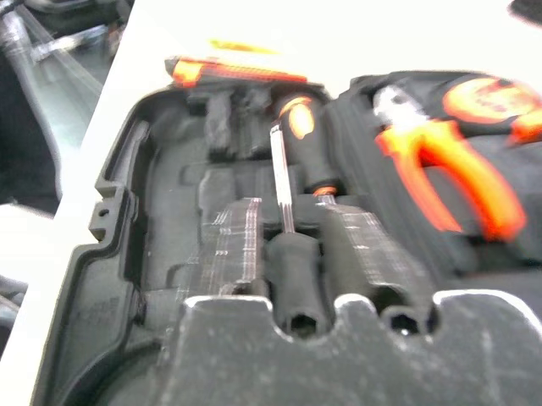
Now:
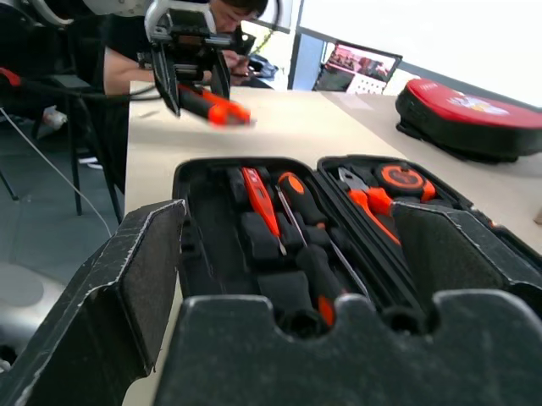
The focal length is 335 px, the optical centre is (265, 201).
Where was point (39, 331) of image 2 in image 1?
on the gripper
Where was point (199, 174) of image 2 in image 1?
[171, 107]
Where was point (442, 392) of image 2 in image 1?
on the gripper
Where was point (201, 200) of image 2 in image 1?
[171, 145]
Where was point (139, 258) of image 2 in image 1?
on the gripper
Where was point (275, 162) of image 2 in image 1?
[281, 86]
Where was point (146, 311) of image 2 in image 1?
on the gripper
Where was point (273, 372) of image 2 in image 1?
on the gripper
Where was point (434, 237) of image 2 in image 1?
on the gripper
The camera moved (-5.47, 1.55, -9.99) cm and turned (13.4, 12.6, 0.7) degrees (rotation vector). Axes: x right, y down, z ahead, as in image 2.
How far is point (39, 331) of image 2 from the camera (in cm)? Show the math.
Same point in image 1: it moves with the camera, so can't triangulate
Depth ≈ 5.5 cm
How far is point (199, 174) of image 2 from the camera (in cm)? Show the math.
Same point in image 1: (171, 107)
Lens distortion: small
With the camera's turn undone = (171, 107) rotated by (-13.4, -12.6, -0.7) degrees = (89, 185)
Disparity in x = 89 - 199 = -110 px
Pixels from centre = 89 - 265 = -176 px
Depth = (focal length · move right - pixels from centre · move ahead) / disparity = (335 · (-5.47) - (-176) · (-9.99)) / (-110) = (-1832.45 - 1758.24) / (-110) = -3590.69 / (-110) = 32.6 cm
